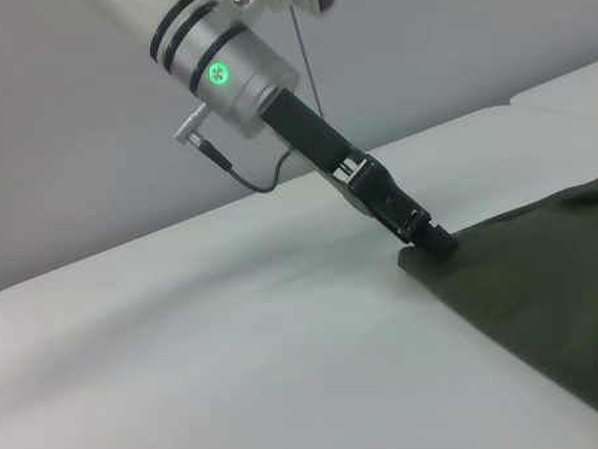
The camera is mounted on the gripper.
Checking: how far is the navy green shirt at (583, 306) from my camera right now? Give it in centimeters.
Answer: 42.3cm
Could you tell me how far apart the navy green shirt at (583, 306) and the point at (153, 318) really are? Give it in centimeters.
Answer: 32.8cm
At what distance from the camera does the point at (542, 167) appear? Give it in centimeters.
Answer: 66.7cm
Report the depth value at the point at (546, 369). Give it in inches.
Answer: 15.1in
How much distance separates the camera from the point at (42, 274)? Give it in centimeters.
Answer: 82.5cm
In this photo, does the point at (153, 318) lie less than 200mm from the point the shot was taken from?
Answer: no
